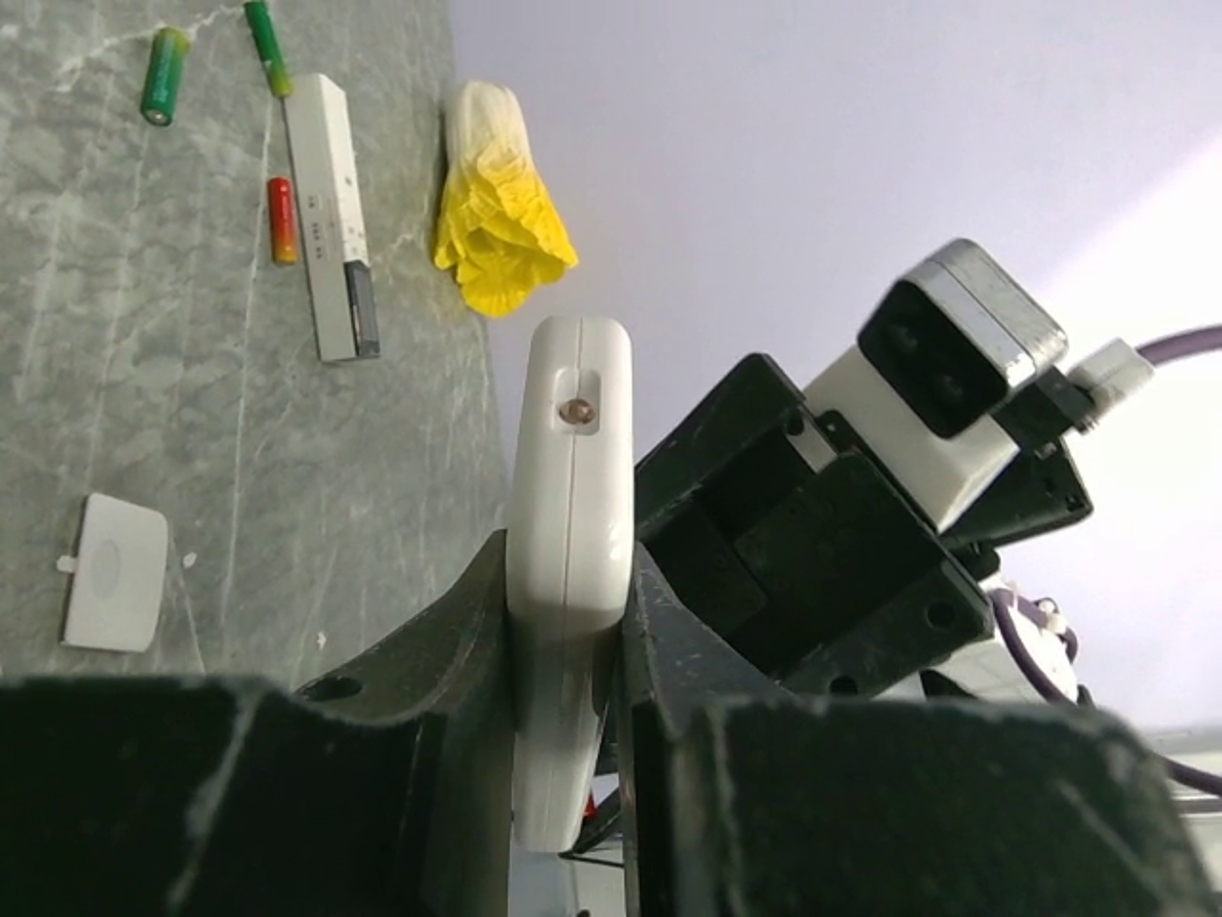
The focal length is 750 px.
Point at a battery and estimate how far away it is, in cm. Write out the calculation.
Position in the image: (281, 214)
Opposite edges: (278, 178), (285, 263)
Span in pixels = √((285 − 278)² + (263 − 178)²) = 85 px
True span ≈ 4.4 cm
Depth = focal length × true span / span in pixels = 750 × 4.4 / 85 = 38.8 cm
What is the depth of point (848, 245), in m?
0.785
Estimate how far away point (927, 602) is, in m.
0.200
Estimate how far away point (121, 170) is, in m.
0.273
